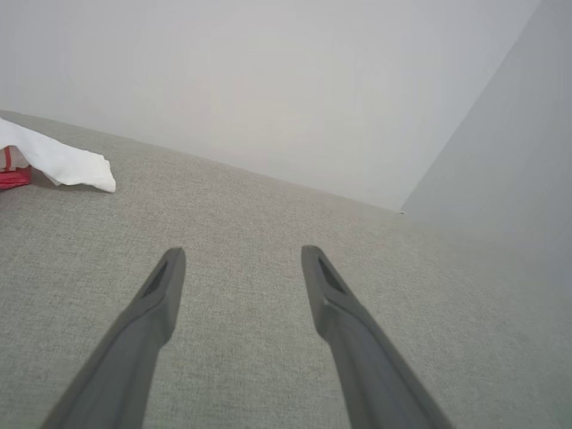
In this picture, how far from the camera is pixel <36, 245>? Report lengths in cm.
Pixel <36, 245> sits about 19.7 cm away.
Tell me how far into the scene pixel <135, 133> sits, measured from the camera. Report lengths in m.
Roughly 0.552 m from the viewpoint.
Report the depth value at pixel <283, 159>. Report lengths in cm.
65.5 cm.
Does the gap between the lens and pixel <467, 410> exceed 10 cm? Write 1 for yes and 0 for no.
1
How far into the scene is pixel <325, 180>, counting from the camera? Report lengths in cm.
70.5 cm or so.
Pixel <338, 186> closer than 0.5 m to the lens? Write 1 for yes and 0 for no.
0
